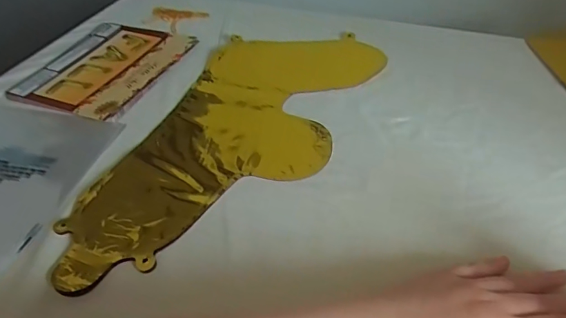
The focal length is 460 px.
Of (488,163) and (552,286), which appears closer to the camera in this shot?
(552,286)

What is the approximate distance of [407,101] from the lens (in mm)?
513

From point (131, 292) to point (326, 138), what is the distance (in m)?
0.236

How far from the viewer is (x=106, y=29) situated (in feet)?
2.297

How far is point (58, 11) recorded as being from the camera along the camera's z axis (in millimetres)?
1538

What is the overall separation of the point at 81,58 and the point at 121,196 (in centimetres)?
30.8

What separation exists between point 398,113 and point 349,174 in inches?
4.20

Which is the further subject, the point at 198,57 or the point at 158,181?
the point at 198,57

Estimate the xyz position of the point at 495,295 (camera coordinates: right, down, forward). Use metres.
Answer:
(0.140, 0.090, 0.301)

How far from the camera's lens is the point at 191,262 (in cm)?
36.7

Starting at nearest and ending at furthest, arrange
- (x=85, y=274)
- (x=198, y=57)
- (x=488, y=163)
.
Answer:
(x=85, y=274) → (x=488, y=163) → (x=198, y=57)

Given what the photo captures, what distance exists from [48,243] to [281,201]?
207 mm

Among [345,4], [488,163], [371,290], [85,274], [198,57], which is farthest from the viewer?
[345,4]

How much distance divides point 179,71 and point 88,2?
1.183 m

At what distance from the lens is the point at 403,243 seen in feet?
1.232

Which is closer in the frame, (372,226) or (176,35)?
(372,226)

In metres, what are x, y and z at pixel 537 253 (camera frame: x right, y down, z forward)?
(0.198, 0.073, 0.357)

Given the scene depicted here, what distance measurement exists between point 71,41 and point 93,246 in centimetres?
43.1

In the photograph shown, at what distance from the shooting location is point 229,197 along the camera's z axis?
1.395ft

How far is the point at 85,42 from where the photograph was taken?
0.678m

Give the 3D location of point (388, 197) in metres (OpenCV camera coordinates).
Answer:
(0.096, 0.036, 0.418)

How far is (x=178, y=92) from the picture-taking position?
1.882 ft

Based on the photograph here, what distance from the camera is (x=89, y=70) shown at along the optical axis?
612mm
